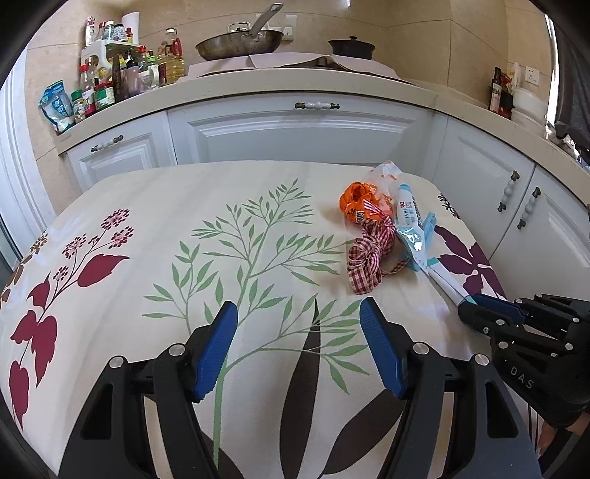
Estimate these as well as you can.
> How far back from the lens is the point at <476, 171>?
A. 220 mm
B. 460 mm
B
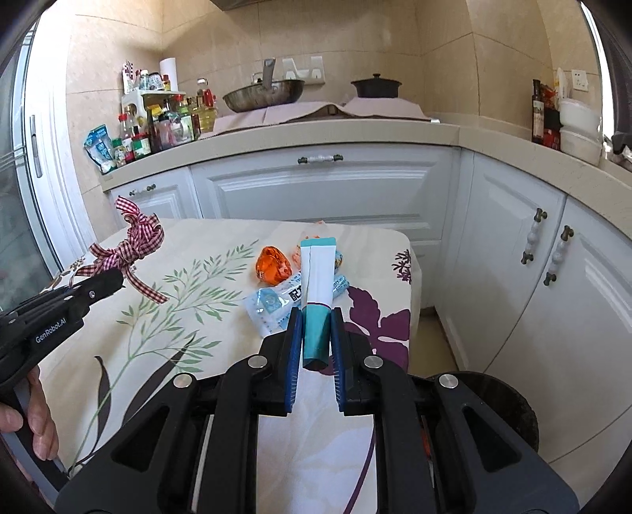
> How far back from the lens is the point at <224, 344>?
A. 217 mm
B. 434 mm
A
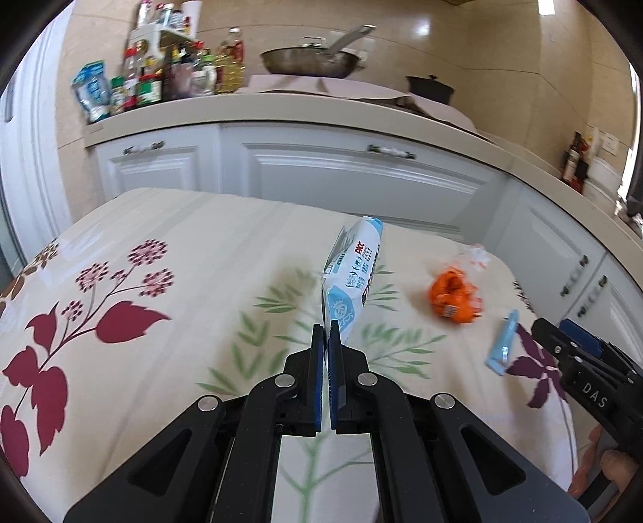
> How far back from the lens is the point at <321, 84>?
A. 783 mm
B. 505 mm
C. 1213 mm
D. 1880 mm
B
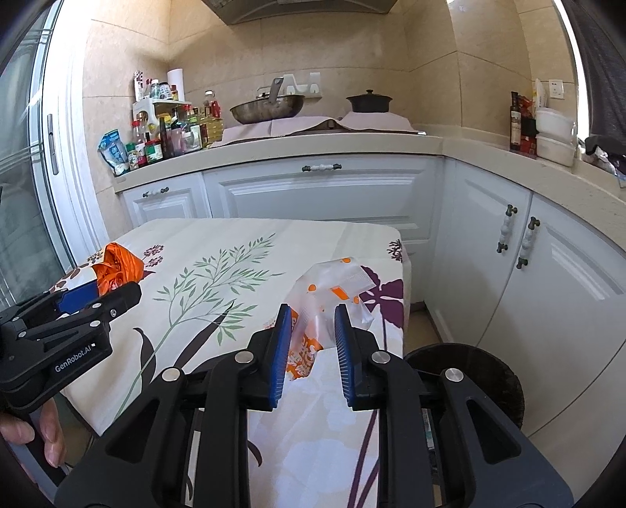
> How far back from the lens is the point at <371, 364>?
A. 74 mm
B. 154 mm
A
